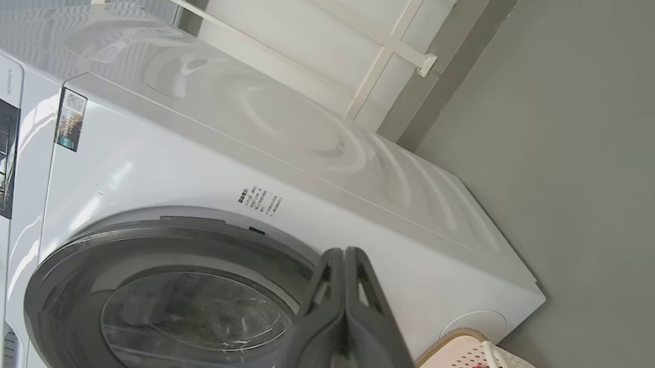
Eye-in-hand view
**Question:** Distance from camera to the spot at column 489, row 47: does it exceed 80 inches? Answer yes or no.
**Answer:** No

**Question:** Distance between the spot at column 59, row 195 and the spot at column 468, row 43 please
Answer in inches.
**Answer:** 41.9 inches

**Question:** For this image, is the spot at column 228, row 73 less than 10 inches away from the camera? Answer yes or no.
**Answer:** No

